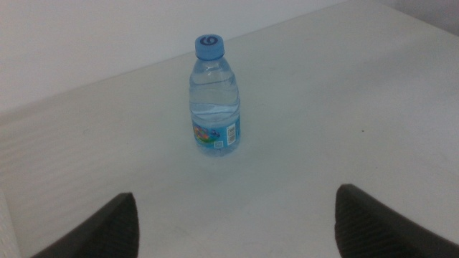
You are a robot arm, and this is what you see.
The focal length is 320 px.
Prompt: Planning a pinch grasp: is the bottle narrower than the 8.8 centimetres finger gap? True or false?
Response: true

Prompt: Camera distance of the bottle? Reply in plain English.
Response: Roughly 38.6 centimetres.

